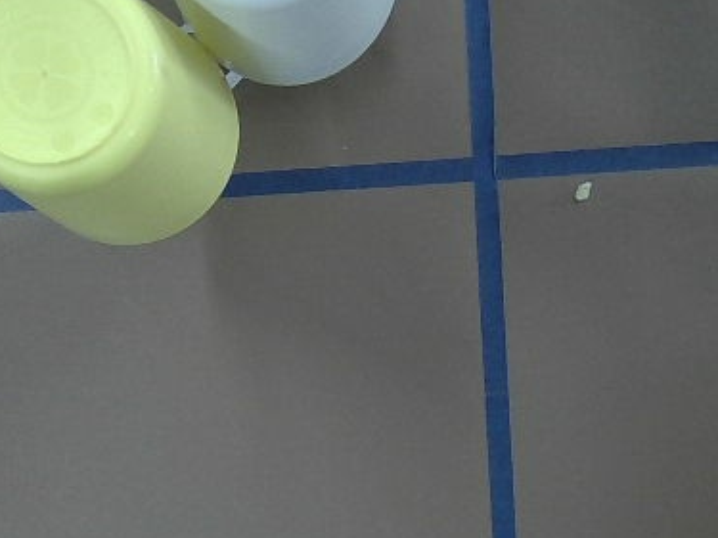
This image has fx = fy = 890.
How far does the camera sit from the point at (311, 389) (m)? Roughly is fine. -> About 0.37 m.
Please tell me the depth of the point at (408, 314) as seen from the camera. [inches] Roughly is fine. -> 15 in or so.
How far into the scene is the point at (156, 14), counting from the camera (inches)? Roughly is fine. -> The point at (156, 14) sits about 9 in away.
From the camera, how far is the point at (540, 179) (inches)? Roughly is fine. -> Looks like 15 in.
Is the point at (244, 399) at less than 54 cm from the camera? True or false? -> true
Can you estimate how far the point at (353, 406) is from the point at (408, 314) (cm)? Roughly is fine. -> About 4 cm apart.
